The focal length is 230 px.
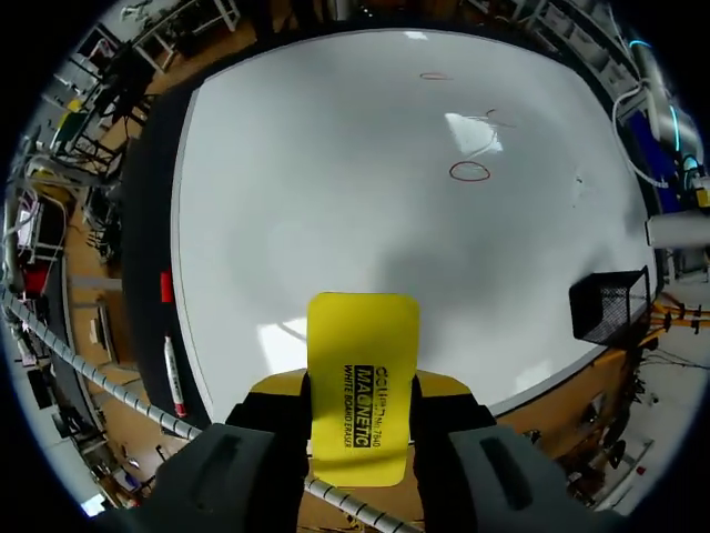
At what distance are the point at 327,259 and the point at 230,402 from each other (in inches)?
8.09

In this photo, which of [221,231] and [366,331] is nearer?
[366,331]

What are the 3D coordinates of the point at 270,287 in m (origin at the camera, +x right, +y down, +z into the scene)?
(-0.089, 0.015, 0.216)

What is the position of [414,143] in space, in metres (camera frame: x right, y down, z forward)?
(0.056, -0.136, 0.217)

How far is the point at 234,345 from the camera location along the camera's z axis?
0.215 metres

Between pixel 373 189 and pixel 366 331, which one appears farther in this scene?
pixel 373 189

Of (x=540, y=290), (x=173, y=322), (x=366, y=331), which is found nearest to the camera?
(x=366, y=331)

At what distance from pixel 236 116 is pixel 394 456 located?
15.01 inches

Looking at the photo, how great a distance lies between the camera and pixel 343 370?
3.68 inches

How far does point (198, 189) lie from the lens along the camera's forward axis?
22.8 cm

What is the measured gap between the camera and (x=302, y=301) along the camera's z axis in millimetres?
214

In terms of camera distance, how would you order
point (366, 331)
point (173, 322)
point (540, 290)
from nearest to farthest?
point (366, 331)
point (540, 290)
point (173, 322)

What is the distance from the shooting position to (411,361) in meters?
0.094

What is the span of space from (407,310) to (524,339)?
19.6 centimetres

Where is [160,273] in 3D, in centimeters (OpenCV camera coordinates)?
(-26.9, 0.2, 22.8)

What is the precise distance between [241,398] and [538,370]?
0.345m

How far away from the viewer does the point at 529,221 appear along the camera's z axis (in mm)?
207

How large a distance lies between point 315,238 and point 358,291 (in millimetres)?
64

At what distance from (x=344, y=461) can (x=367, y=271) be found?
157 mm

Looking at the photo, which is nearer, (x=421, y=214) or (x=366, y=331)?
(x=366, y=331)

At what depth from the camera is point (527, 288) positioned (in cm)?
20.4

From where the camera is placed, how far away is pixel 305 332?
21.2 cm

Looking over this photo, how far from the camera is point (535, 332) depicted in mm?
201
